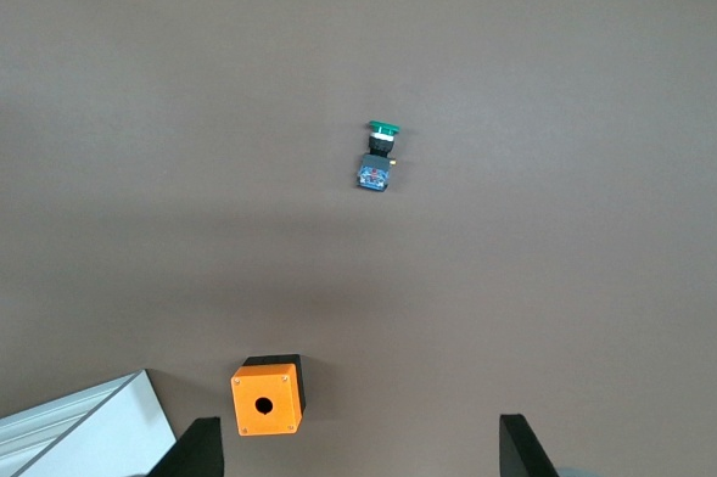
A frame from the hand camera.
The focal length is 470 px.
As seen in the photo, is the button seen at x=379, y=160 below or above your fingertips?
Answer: above
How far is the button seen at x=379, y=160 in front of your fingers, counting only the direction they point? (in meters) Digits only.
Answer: 0.402
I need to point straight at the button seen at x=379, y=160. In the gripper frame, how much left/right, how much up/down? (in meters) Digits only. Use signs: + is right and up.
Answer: -0.001, 0.122
